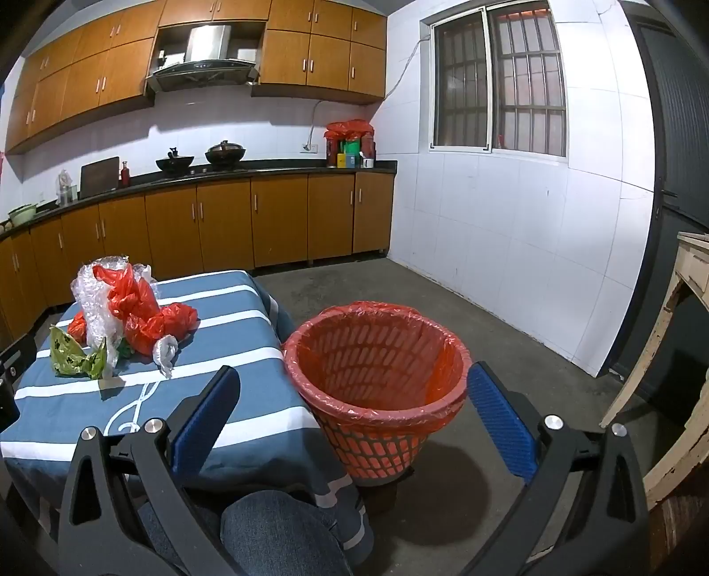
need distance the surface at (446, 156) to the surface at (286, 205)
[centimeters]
approx. 116 centimeters

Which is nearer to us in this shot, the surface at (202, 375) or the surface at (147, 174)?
the surface at (202, 375)

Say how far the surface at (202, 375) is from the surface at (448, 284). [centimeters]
approx. 176 centimeters

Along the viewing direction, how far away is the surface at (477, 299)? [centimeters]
approx. 162 centimeters

